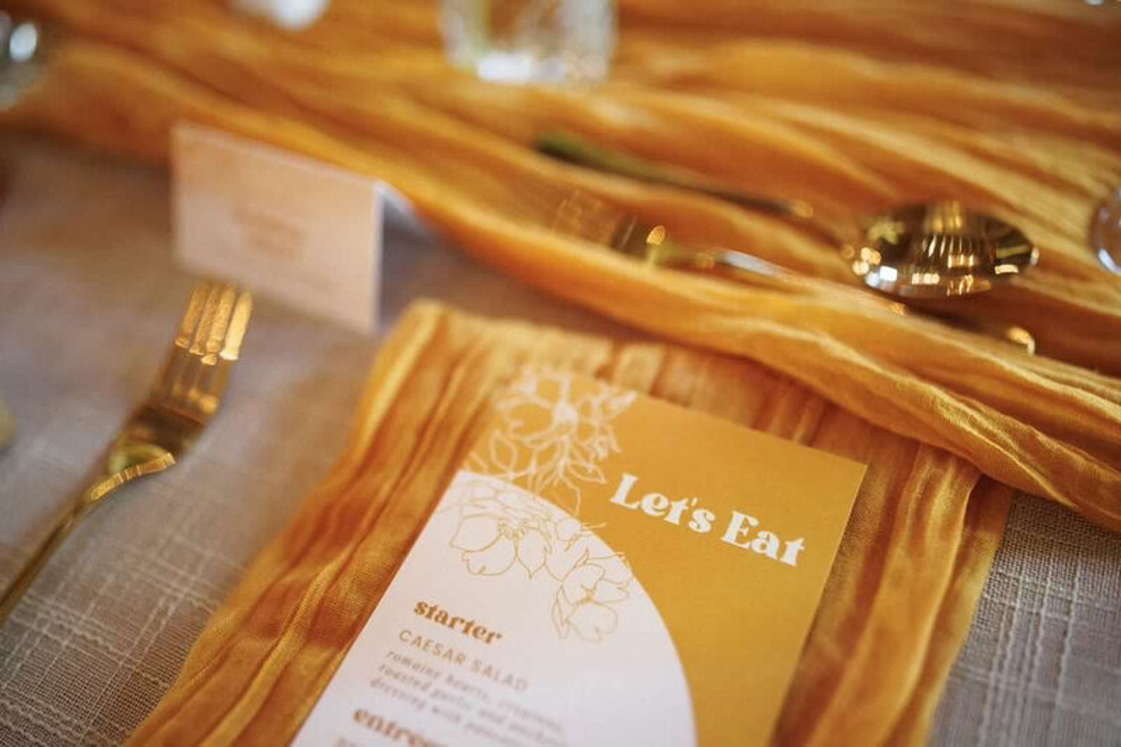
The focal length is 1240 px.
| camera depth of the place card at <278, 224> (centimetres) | 50.1 |
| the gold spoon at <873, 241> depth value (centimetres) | 47.2 |
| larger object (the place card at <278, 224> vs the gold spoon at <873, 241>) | gold spoon |
